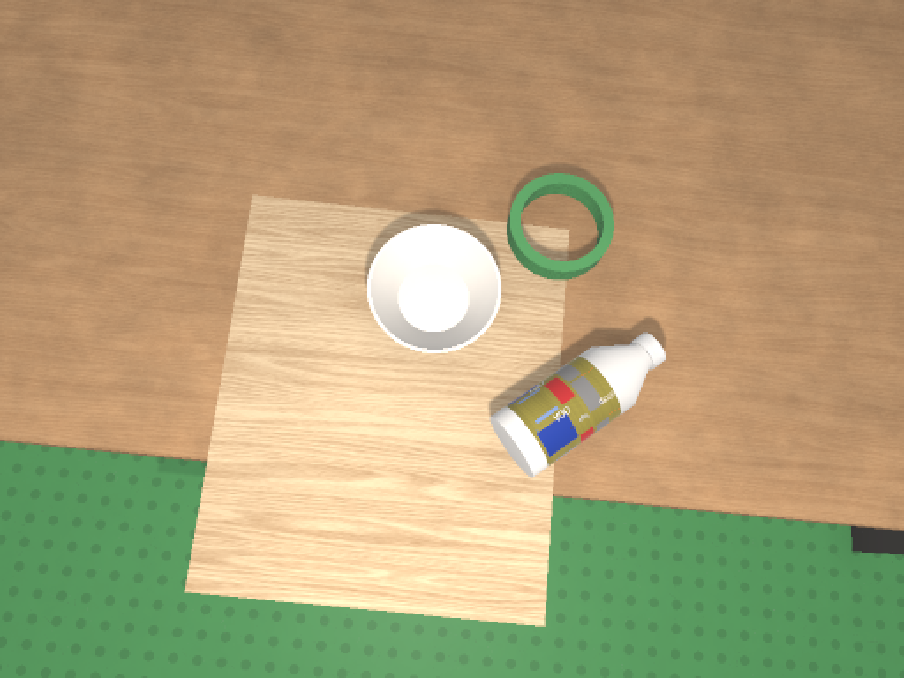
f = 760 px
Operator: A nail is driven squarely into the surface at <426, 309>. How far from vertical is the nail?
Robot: ~0 deg
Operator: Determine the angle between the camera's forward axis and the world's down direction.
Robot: ~14 deg
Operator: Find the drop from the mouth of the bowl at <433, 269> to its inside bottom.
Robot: ~1.2 inches
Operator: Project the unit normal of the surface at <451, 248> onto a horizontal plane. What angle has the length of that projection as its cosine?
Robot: ~37 deg
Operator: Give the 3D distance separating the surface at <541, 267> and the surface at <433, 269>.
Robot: ~3.8 inches
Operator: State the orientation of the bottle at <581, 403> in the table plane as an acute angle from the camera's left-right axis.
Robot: ~35 deg
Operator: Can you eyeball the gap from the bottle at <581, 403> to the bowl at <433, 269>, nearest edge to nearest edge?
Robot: ~2.4 inches
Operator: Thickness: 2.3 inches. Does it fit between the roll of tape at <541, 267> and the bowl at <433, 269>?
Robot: nope
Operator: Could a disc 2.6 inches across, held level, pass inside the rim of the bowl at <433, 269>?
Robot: yep
